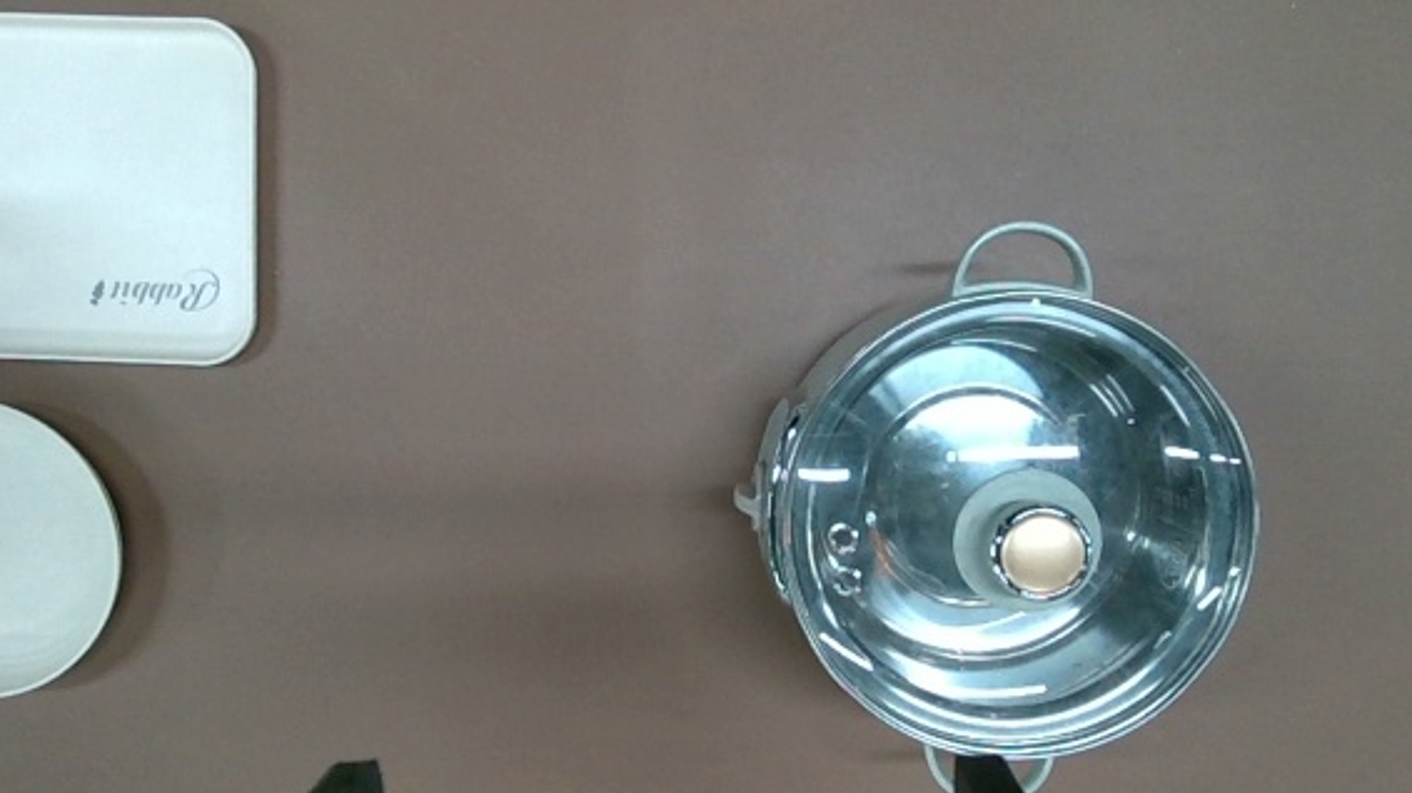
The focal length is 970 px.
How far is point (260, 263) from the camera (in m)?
0.629
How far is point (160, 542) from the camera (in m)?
0.648
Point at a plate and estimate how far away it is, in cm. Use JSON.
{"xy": [6, 544], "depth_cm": 64.7}
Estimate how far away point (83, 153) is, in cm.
62.4
